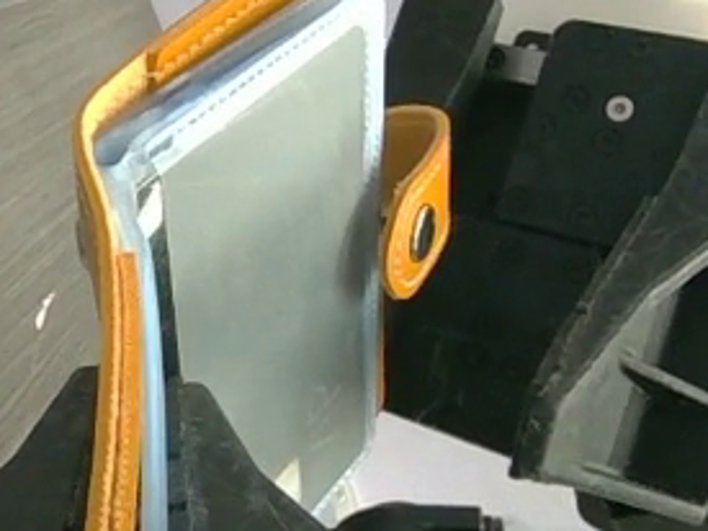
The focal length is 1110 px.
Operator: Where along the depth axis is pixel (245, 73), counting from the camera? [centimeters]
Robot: 13.9 centimeters, roughly.
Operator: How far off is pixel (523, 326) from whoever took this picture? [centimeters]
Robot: The depth is 25.2 centimeters.
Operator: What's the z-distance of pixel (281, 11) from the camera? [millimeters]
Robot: About 155 millimeters.
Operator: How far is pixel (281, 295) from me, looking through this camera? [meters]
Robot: Depth: 0.162 meters.
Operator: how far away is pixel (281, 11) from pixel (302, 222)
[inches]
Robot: The distance is about 1.2 inches.
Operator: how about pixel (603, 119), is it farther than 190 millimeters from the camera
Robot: yes
